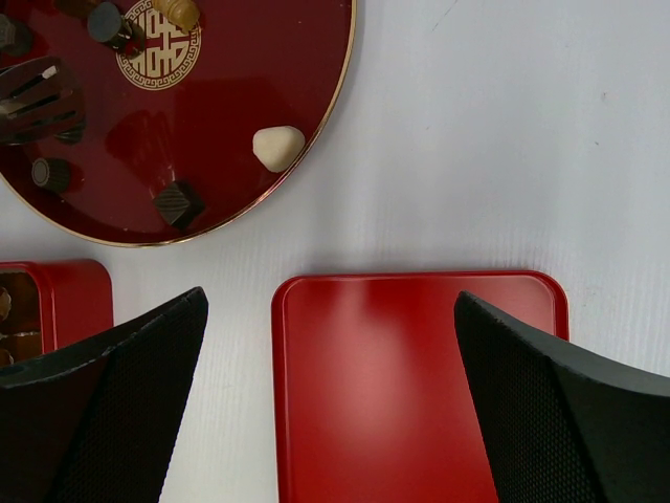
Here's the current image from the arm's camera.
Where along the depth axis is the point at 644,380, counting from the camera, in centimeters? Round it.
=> 7 cm.
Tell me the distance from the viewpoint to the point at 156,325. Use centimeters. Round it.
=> 11 cm.
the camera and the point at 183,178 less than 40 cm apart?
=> Yes.
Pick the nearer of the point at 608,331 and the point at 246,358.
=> The point at 608,331.
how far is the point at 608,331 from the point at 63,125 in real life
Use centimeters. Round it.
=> 37 cm.
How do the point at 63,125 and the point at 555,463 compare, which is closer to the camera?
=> The point at 555,463.
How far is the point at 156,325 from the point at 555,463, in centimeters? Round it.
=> 10 cm.
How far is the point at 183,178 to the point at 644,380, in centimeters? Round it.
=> 29 cm.
